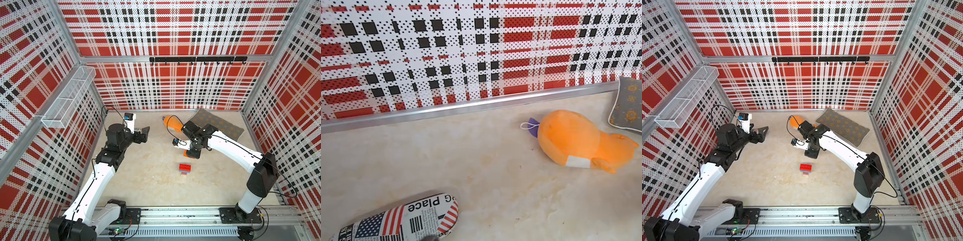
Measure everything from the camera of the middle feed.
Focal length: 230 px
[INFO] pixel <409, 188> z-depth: 0.445 m.
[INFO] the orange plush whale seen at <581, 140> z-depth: 0.381 m.
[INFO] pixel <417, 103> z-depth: 0.614 m.
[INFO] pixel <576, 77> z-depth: 0.636 m.
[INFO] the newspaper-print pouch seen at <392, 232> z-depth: 0.365 m.
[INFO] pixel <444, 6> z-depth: 0.461 m.
